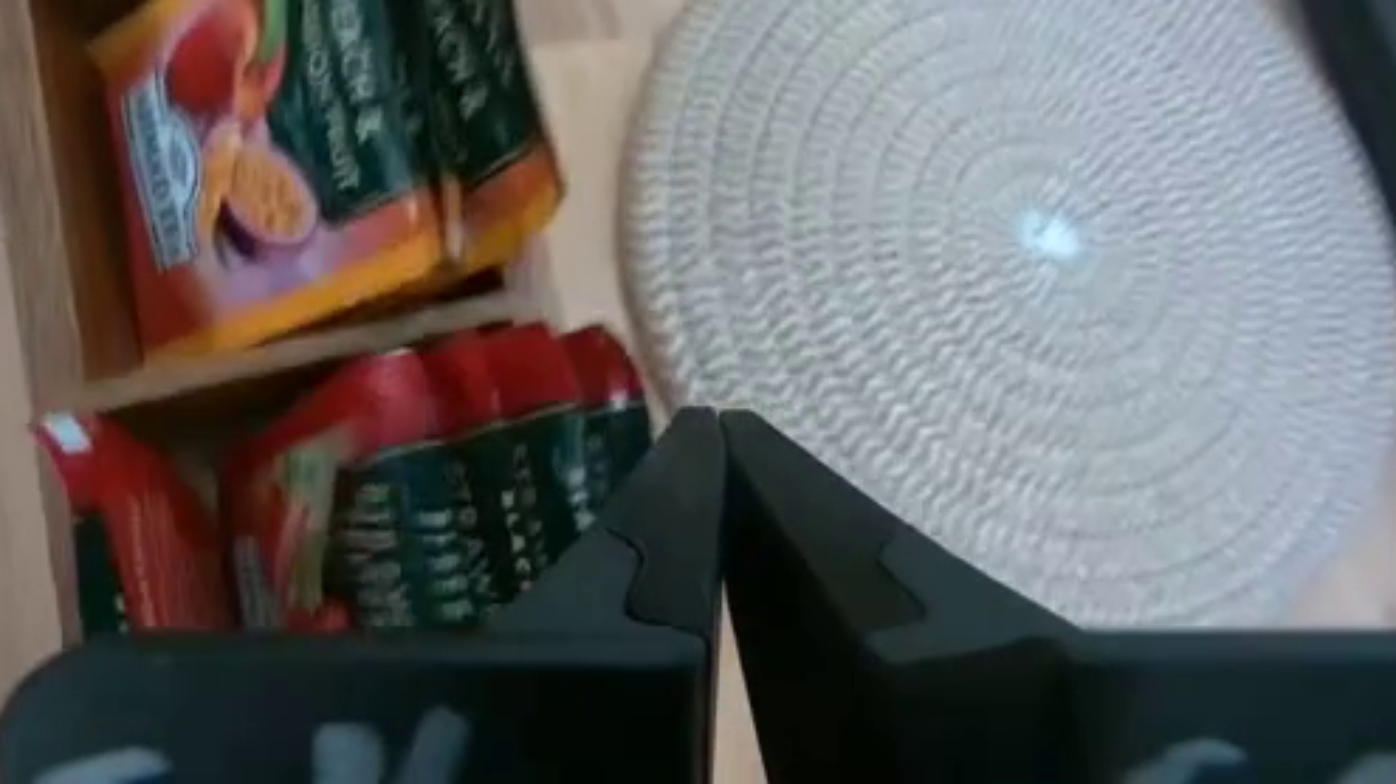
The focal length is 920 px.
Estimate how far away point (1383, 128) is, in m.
0.240
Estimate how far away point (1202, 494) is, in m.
0.205
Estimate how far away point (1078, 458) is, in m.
0.202
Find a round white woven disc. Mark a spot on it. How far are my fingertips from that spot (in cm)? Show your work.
Where the fingertips would meet: pixel (715, 439), depth ~ 10.9 cm
Round white woven disc: pixel (1011, 235), depth ~ 21.3 cm
Ahead = object depth - fingertip depth = 21.3 - 10.9 = 10.4 cm
Right of the fingertips ~ 7.9 cm
Down from the fingertips ~ -3.0 cm
Distance = sqrt(ahead**2 + right**2 + down**2) = sqrt(10.4**2 + 7.9**2 + (-3.0)**2) = 13.4 cm
